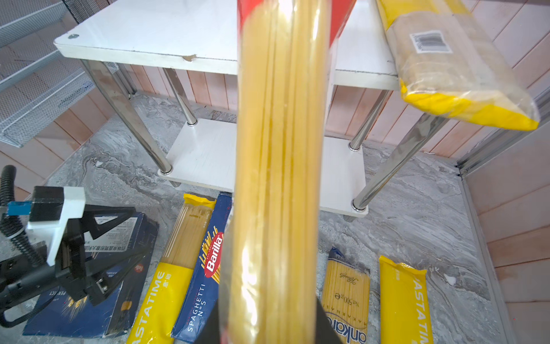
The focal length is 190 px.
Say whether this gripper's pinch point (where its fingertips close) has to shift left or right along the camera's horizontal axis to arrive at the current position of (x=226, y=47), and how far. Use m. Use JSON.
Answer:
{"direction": "left", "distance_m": 0.039}

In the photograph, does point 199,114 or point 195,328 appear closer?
point 195,328

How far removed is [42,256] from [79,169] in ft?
1.377

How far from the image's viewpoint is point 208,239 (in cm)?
41.5

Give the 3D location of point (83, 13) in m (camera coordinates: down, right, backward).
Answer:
(-0.361, -0.441, -0.476)

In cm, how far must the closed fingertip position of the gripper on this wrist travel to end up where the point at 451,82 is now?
18.1

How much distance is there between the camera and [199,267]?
38.8 centimetres

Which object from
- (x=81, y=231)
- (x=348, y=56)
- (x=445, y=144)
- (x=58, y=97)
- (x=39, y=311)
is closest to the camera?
(x=348, y=56)

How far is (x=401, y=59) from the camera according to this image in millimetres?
171

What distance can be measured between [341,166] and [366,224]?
0.143 m

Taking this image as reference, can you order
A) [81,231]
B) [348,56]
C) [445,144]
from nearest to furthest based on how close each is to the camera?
[348,56] → [81,231] → [445,144]

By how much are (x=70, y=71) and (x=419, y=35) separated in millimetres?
836

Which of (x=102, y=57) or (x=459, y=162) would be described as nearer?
(x=102, y=57)

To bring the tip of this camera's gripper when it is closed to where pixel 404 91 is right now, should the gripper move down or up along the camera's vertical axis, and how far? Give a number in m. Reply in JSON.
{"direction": "up", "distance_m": 0.107}

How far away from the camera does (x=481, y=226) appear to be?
50.4 cm

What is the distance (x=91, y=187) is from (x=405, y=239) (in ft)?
2.669

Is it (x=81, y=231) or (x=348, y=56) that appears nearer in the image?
(x=348, y=56)

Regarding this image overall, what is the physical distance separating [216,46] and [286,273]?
0.241 metres

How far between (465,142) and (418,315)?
0.473 metres

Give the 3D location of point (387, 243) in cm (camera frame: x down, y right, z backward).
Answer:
(16.1, 29.1, -44.0)

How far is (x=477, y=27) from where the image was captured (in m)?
0.177

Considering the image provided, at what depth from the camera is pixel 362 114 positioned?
0.577m

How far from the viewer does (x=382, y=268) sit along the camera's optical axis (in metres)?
0.395

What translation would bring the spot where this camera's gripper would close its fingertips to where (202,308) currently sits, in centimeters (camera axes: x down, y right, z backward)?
(18.7, -10.4, -25.2)

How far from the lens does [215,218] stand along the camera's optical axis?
440 mm

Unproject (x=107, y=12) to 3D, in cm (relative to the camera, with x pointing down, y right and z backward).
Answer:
(-22.2, -23.2, -29.0)

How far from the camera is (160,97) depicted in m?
0.747
